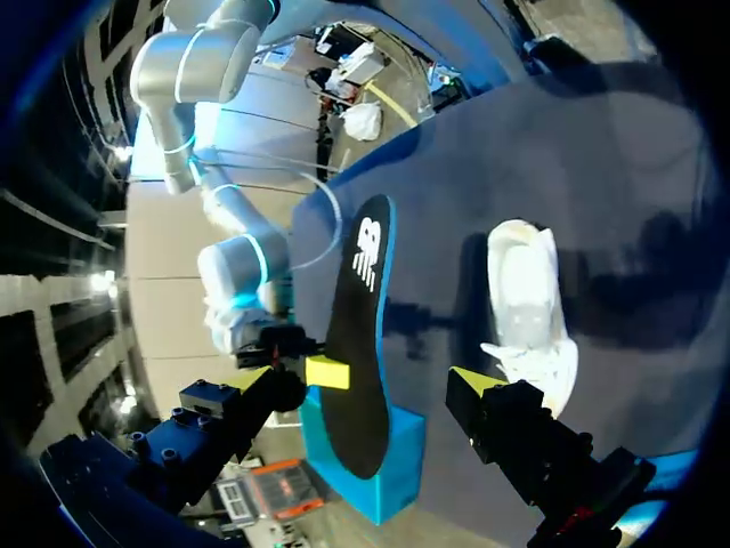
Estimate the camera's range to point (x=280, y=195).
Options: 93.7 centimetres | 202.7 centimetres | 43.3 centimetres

202.7 centimetres

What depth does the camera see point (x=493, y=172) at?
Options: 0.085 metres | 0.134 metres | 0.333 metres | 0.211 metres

0.333 metres

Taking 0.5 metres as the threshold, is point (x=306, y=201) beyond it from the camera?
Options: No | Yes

Yes

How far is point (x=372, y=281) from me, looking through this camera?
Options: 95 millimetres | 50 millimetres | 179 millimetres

179 millimetres

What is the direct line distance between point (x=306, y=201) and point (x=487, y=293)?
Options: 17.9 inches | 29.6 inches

29.6 inches

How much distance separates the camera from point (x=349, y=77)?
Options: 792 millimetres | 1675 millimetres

1675 millimetres

